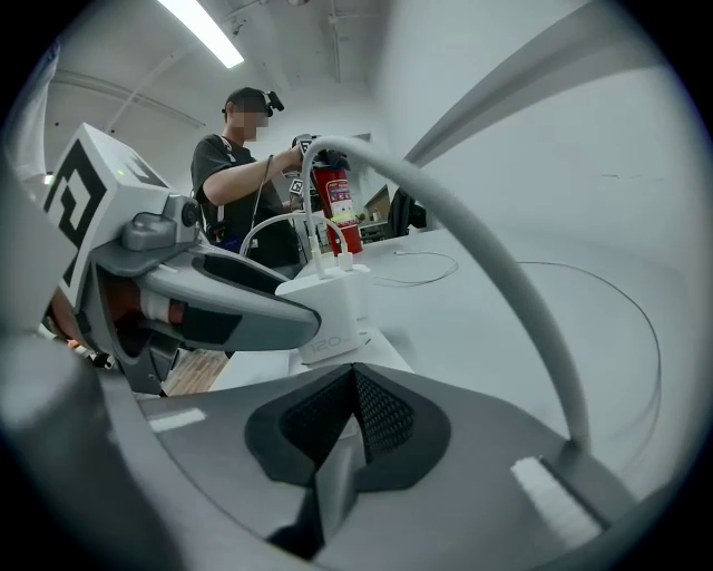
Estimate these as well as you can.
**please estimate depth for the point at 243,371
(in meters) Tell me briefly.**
From the lens, the point at 243,371 is about 0.170 meters away.

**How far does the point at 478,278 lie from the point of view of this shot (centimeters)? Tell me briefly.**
The estimated depth of the point at 478,278 from the camera is 26.5 centimeters.

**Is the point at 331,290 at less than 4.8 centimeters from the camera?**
No.

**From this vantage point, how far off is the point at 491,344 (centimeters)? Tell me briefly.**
Relative to the camera, the point at 491,344 sits at a depth of 13.6 centimeters.

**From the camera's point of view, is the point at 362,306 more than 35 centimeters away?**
No.

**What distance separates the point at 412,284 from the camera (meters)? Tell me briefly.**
The camera sees the point at 412,284 at a depth of 0.305 meters.

